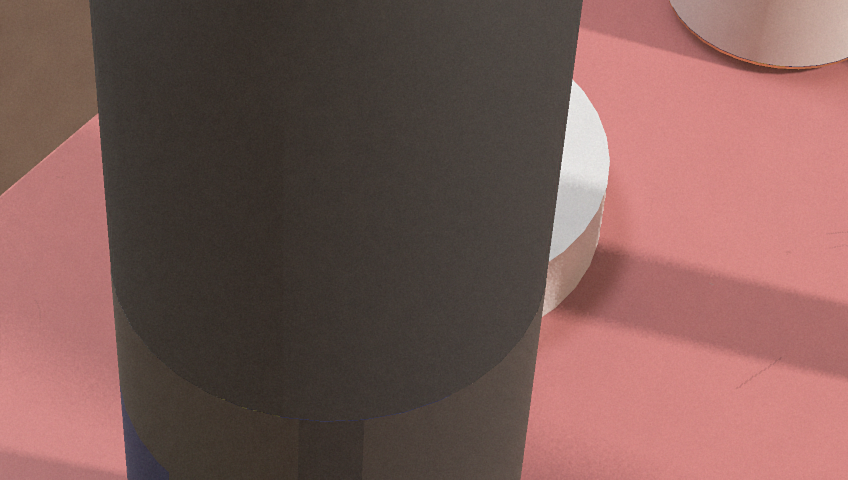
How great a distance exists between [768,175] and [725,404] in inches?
3.61

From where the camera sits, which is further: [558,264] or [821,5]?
[821,5]

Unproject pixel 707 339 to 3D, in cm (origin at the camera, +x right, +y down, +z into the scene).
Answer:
(8.1, 2.8, 65.6)

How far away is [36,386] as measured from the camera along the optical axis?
2.076ft

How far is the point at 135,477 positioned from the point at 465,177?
133 mm

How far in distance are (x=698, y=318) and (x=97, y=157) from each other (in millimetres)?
186

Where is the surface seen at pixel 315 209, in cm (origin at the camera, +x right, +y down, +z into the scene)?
(-1.8, -0.5, 39.1)

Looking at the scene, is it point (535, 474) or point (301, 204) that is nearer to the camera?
point (301, 204)

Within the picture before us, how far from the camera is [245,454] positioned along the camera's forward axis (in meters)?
0.446

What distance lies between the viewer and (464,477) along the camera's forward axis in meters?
0.465

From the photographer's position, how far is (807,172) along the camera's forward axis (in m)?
0.702

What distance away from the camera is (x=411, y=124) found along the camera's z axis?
1.243 ft

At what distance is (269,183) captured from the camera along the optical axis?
0.388 metres

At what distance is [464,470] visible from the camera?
1.519 feet

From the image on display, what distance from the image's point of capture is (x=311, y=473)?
1.465 feet

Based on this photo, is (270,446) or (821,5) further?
(821,5)

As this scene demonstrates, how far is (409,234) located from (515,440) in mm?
95

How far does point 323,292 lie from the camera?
407 millimetres

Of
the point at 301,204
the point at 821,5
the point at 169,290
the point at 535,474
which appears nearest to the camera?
the point at 301,204

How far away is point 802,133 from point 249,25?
0.370 meters

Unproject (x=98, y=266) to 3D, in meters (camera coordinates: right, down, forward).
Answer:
(-0.094, 0.008, 0.663)

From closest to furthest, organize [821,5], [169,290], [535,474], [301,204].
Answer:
[301,204] < [169,290] < [535,474] < [821,5]

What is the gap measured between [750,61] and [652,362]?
0.127 metres
